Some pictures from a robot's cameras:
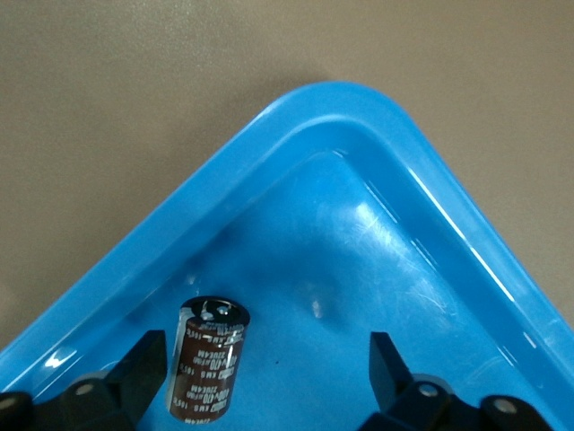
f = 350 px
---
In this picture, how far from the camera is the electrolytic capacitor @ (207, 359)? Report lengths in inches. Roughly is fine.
6
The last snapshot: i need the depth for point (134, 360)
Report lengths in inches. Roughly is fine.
5
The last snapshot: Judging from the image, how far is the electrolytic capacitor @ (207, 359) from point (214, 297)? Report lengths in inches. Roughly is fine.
1
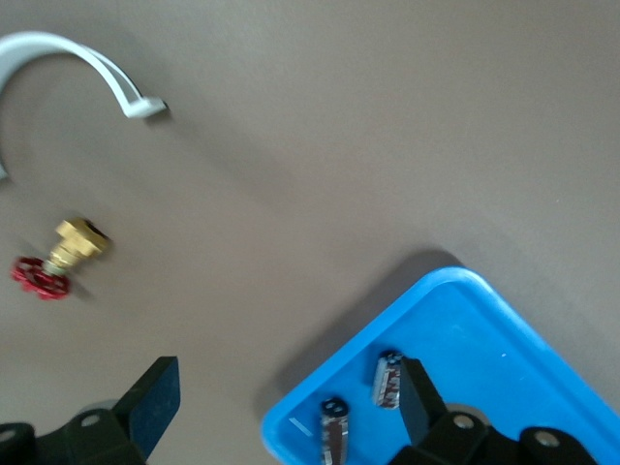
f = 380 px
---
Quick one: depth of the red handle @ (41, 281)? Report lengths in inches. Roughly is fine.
13
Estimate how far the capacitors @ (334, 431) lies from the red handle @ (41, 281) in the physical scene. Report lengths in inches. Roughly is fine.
12
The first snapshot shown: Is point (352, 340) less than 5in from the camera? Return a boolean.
false
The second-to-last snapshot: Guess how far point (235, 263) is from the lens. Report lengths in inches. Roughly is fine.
6
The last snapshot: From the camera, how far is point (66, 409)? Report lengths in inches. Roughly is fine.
16
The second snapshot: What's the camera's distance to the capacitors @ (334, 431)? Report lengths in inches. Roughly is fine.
14
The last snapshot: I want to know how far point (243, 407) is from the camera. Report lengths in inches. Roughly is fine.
16
